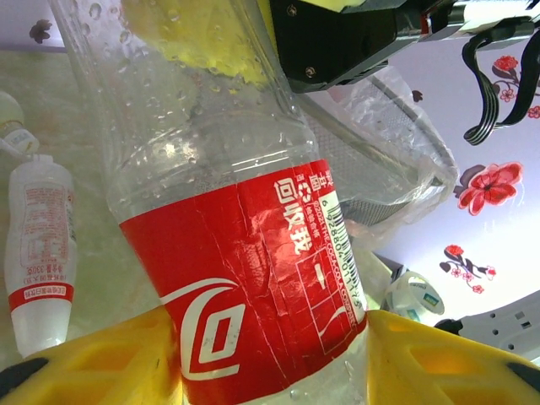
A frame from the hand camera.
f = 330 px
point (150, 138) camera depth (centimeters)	7
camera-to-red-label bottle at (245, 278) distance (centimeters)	7
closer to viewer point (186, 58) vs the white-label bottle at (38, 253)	point (186, 58)
